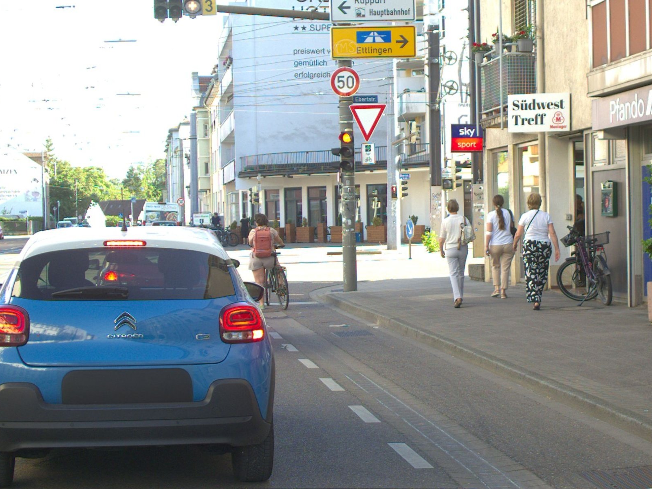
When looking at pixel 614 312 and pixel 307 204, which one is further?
pixel 307 204

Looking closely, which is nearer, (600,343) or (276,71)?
(600,343)

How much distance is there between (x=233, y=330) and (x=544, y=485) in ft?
6.79

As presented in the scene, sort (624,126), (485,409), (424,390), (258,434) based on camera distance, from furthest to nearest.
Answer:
(624,126)
(424,390)
(485,409)
(258,434)

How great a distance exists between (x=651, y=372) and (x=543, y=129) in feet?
33.8

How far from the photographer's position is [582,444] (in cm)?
936

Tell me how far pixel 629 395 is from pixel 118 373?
5.09 m

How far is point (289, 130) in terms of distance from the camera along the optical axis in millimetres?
78180

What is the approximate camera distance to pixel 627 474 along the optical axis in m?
8.39

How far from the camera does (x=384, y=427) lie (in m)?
10.4

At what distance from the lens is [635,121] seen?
1815 cm

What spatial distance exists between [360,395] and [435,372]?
5.88 ft

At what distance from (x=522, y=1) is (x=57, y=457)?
62.9 feet

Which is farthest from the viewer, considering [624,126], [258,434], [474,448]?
[624,126]

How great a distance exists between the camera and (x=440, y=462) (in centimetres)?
901

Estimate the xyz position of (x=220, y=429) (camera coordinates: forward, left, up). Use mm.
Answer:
(7502, 566, -985)

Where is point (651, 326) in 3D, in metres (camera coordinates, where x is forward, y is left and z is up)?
(16.54, -3.87, -0.96)

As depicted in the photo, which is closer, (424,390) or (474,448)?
(474,448)

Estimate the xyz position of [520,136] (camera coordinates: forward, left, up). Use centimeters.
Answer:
(2589, -361, 200)

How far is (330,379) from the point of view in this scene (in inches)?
533

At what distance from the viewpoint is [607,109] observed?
760 inches

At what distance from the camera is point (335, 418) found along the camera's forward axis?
10954mm

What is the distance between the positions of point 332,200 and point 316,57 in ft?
27.7
